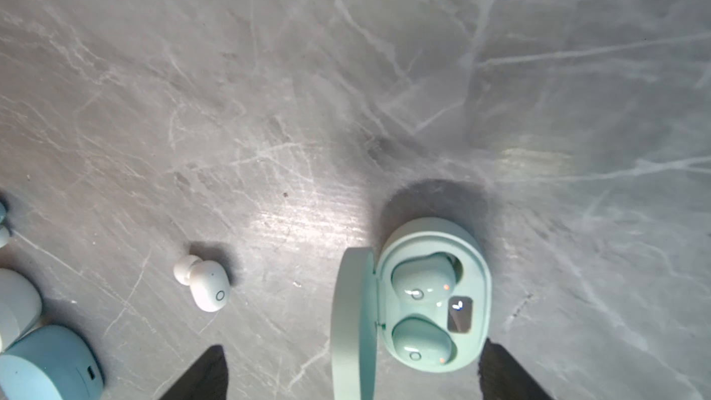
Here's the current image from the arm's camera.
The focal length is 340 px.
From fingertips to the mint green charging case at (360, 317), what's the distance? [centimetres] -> Roughly 1 centimetre.
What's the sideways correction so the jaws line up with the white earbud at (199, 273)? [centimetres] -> 7 centimetres left, approximately.
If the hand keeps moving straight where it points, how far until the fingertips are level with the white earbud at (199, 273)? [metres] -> Around 0.05 metres to go.
